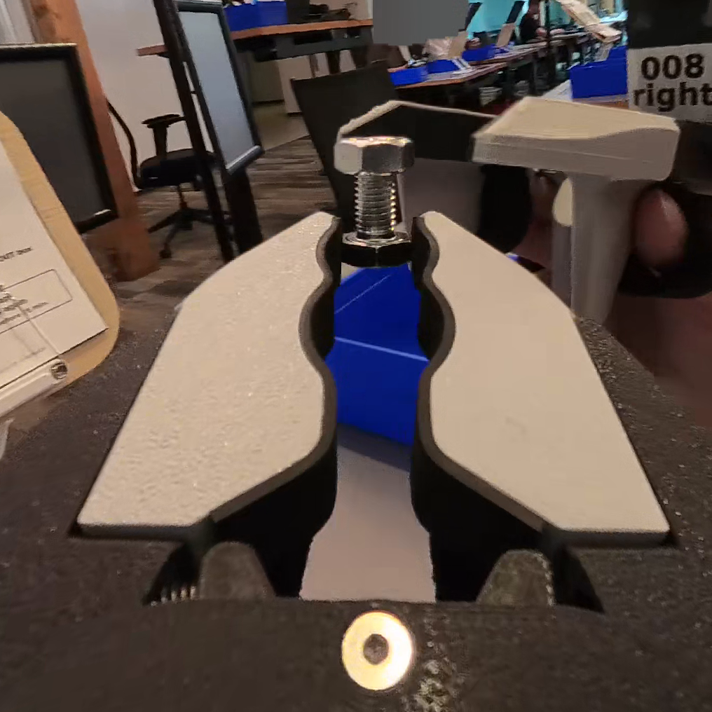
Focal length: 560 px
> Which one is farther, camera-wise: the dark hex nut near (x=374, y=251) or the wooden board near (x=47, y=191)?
the wooden board
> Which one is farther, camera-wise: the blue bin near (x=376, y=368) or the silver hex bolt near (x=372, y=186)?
the blue bin
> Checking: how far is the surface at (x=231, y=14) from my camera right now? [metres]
about 2.184 m
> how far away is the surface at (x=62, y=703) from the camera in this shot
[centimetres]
about 5.3 cm
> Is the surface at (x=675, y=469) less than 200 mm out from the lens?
yep
